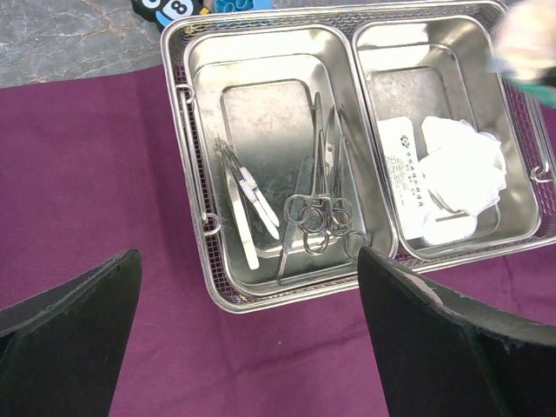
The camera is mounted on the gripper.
The distance from the camera to the surface at (382, 195) is 35.0 cm.
From the lens, the surface at (49, 334) is about 7.8 cm away.
The distance of the surface at (330, 396) from the surface at (420, 189) is about 22.4 cm.
The depth of the surface at (330, 396) is 36.0 cm.
The surface at (220, 179) has a depth from the camera of 35.7 cm.
The distance from the camera to the surface at (420, 189) is 39.7 cm.
Measured from the camera, the surface at (417, 66) is 42.9 cm away.
The surface at (89, 206) appears at a camera distance of 33.3 cm.
